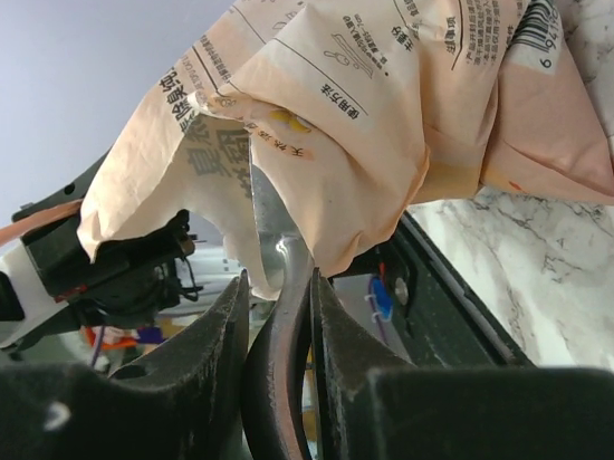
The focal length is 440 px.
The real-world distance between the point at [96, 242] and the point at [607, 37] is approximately 282 mm.
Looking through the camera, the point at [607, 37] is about 191 mm away.
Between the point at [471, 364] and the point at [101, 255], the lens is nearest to the point at [101, 255].
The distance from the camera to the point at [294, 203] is 163 mm.
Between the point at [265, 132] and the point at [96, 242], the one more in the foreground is the point at [265, 132].
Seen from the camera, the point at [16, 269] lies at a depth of 270 mm.
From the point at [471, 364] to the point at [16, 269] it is 340 mm.
